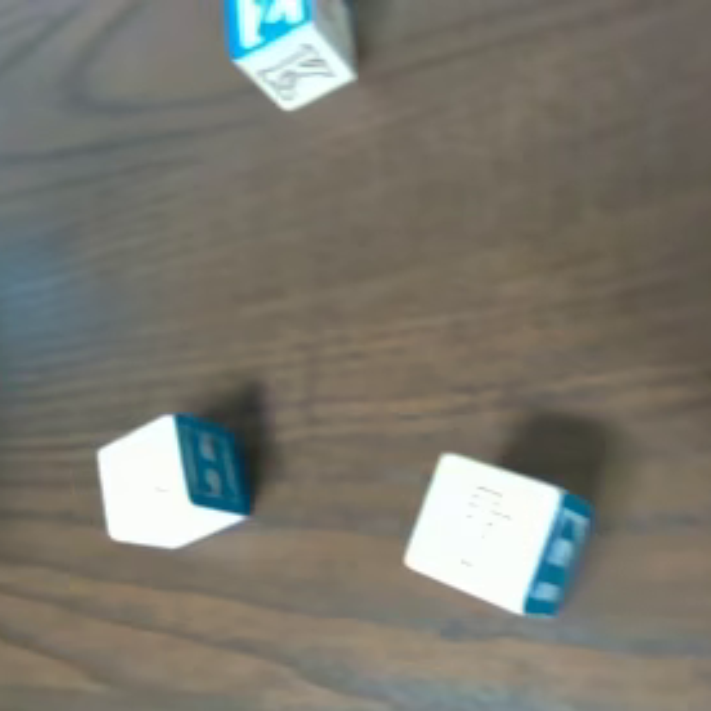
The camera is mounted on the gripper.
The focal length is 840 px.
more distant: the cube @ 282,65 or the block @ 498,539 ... the cube
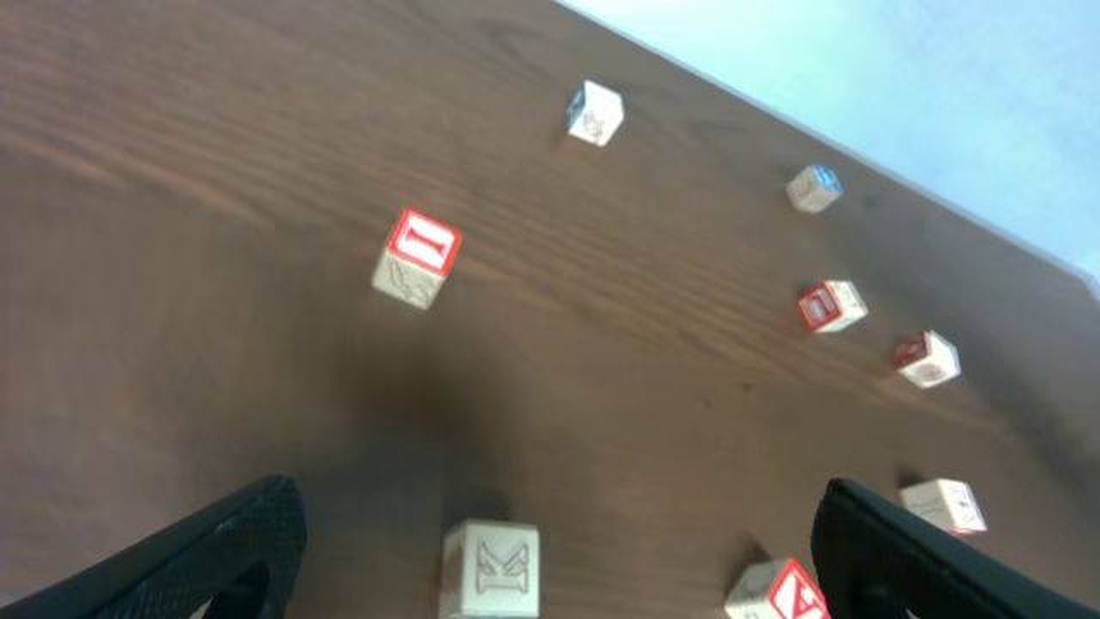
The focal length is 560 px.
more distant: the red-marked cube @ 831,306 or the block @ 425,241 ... the red-marked cube
